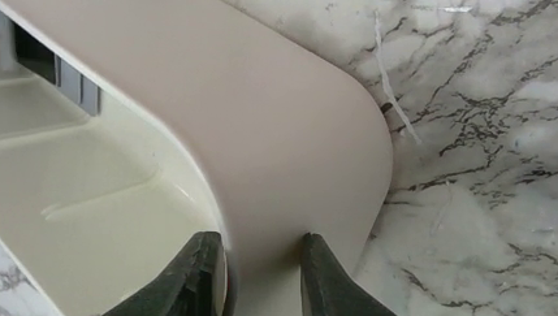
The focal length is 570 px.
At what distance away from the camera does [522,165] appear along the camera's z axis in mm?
155

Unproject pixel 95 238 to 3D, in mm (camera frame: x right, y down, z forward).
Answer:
(-74, 33, 228)

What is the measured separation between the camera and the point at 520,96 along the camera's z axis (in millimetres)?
150

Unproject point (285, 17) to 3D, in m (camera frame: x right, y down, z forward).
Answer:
(0.002, -0.048, 0.197)

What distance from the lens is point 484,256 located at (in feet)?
0.556

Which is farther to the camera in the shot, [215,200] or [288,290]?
[288,290]

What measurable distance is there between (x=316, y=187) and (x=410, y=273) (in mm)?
65

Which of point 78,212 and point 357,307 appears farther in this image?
point 78,212

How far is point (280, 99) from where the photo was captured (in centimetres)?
15.3

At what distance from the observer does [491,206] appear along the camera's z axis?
16.4cm

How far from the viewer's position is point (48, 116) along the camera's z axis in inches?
11.41

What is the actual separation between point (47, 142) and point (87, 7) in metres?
0.124

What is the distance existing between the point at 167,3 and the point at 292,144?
0.077 m

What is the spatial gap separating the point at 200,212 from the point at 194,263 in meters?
0.132

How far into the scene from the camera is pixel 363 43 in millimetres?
178

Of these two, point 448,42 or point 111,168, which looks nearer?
point 448,42

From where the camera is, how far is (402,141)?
178 mm

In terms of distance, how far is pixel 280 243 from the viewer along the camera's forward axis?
0.137 m

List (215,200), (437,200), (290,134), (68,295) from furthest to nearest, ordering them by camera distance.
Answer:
(68,295), (437,200), (290,134), (215,200)

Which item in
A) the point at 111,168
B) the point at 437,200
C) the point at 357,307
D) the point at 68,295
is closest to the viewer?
the point at 357,307

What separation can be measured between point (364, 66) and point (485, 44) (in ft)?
0.131

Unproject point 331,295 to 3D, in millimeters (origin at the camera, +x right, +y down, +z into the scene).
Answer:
(9, 24, 97)

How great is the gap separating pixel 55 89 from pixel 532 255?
0.834ft
